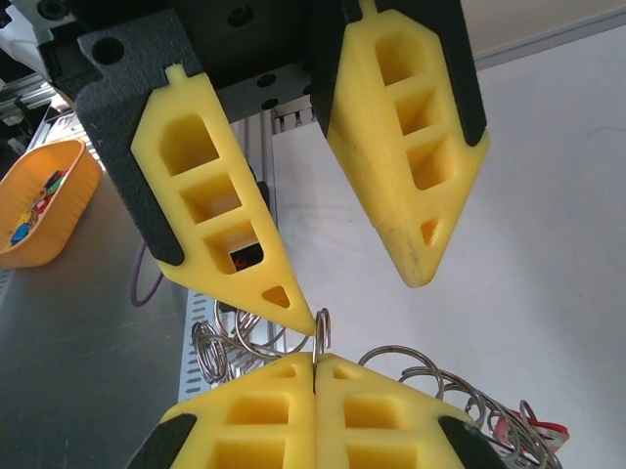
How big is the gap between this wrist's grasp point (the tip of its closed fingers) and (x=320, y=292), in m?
0.355

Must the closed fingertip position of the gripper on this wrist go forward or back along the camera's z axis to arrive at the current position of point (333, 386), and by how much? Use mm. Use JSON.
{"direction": "back", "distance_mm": 21}

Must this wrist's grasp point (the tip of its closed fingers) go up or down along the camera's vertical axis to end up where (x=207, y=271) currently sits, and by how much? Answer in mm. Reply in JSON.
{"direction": "up", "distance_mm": 26}

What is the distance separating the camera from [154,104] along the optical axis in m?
0.078

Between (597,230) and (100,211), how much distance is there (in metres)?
0.707

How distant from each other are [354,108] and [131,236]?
577 millimetres

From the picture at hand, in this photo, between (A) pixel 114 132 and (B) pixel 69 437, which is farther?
(B) pixel 69 437

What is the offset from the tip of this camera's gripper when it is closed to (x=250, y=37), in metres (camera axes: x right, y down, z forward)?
(-0.017, -0.086, 0.007)

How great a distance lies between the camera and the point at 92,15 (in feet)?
0.261

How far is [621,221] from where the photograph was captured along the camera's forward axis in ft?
1.287

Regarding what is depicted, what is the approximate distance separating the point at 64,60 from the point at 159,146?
0.042 m

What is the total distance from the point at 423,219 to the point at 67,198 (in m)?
0.683

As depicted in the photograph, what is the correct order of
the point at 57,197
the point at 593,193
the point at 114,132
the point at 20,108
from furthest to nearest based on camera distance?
the point at 20,108
the point at 57,197
the point at 593,193
the point at 114,132

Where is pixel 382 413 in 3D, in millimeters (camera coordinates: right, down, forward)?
(14, 34, 72)

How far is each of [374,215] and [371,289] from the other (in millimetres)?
331

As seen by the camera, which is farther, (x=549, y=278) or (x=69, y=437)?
(x=69, y=437)

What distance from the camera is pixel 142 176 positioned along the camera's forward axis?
0.257ft

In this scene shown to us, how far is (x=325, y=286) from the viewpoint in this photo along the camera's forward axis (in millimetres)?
451

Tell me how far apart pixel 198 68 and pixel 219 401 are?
6.5cm

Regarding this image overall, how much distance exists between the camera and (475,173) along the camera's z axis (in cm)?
9.1

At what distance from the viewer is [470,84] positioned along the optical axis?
8.7 cm

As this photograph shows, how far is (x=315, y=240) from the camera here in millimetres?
492

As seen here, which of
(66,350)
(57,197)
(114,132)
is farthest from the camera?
(57,197)

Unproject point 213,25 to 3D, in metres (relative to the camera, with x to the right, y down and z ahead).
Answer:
(-0.024, -0.051, 0.093)

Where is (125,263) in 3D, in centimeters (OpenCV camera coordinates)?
(-27.4, 4.3, 56.6)

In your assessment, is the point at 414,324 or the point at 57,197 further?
the point at 57,197

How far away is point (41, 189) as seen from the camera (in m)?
0.722
